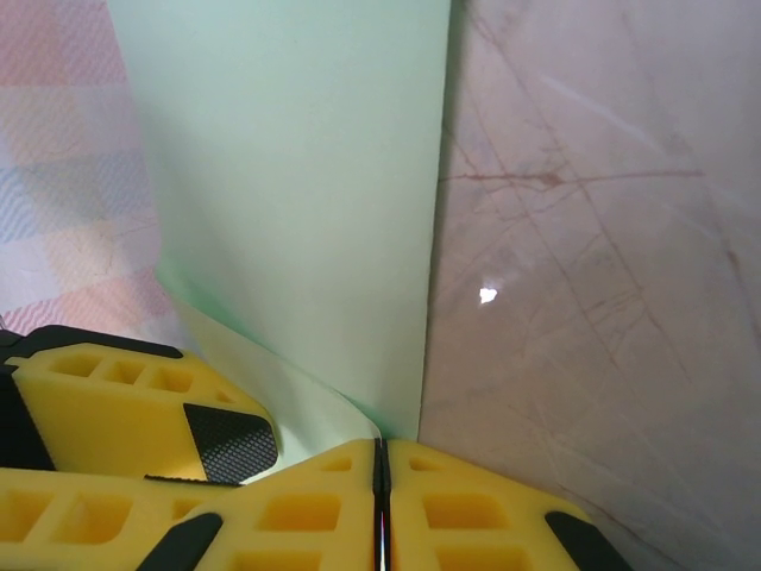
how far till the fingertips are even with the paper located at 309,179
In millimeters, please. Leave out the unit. 12
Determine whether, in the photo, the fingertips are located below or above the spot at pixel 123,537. above
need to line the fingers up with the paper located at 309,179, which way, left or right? left
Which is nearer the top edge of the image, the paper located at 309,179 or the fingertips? the paper located at 309,179
